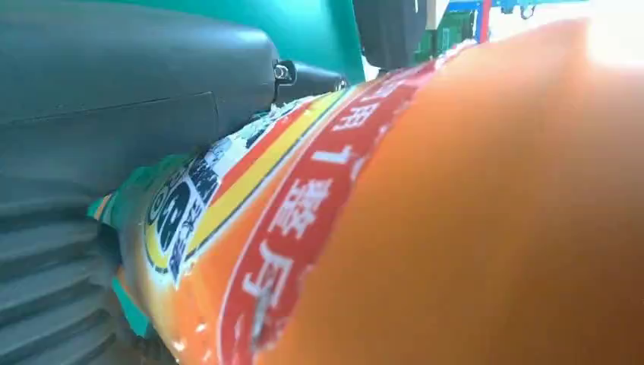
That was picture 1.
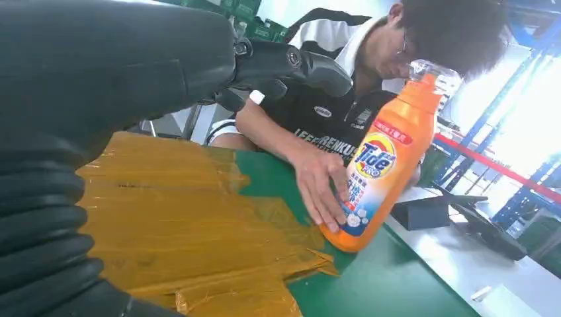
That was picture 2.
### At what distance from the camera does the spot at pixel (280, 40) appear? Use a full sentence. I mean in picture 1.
The estimated depth of the spot at pixel (280, 40) from the camera is 45.3 centimetres.

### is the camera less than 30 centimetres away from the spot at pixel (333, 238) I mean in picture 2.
Nope.

